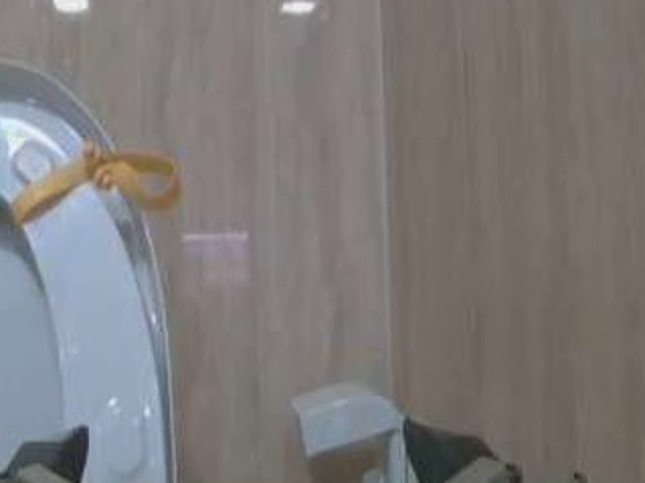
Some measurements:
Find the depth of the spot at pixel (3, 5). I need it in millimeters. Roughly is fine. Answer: Approximately 868 millimetres.
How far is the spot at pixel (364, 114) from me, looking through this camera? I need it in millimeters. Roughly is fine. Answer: Approximately 977 millimetres.
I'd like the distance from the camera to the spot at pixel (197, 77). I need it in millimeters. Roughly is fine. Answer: Approximately 925 millimetres.
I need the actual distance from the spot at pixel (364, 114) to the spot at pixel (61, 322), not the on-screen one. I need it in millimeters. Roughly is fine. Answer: Approximately 558 millimetres.
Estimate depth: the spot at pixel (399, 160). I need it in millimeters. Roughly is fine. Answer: Approximately 919 millimetres.
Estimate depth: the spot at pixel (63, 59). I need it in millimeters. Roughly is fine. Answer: Approximately 881 millimetres.
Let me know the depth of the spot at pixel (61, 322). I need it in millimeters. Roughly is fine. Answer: Approximately 532 millimetres.
